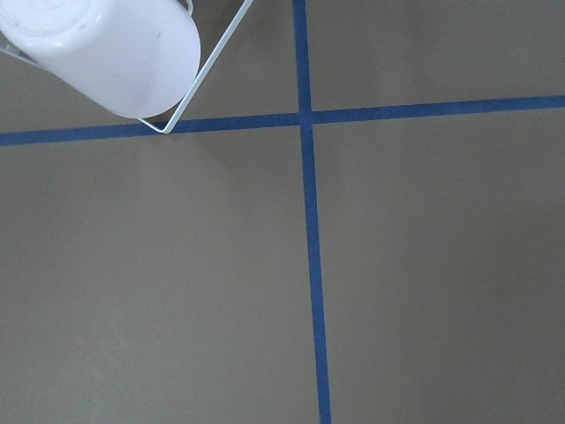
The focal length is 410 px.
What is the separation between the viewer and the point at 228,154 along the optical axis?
33.3cm

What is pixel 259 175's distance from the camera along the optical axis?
1.099 feet

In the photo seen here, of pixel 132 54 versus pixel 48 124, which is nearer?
pixel 132 54

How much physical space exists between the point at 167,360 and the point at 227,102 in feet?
0.73

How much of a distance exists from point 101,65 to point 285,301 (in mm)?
230

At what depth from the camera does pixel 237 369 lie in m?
0.35

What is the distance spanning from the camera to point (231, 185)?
33.6 centimetres

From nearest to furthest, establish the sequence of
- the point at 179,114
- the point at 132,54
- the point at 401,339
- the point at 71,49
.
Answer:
the point at 71,49 → the point at 132,54 → the point at 179,114 → the point at 401,339

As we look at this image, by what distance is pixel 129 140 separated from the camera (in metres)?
0.33

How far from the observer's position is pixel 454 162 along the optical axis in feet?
1.09

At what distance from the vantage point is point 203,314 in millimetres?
348

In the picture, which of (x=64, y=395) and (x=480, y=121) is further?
(x=64, y=395)

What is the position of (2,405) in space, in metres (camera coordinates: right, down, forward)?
(-0.247, 0.169, 0.359)

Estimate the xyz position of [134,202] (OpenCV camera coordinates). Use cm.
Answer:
(-12.2, -1.0, 33.8)

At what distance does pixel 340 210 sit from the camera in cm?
33.8

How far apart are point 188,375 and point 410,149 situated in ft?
0.88

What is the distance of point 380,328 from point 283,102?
0.20 meters

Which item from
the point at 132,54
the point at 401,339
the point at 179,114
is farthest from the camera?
the point at 401,339

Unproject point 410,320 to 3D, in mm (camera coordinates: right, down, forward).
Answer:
(107, 89, 347)

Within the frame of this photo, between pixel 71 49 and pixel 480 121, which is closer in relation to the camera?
pixel 71 49

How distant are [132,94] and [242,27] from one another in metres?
0.14

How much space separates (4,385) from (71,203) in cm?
17.4

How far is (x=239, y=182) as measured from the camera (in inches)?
13.22
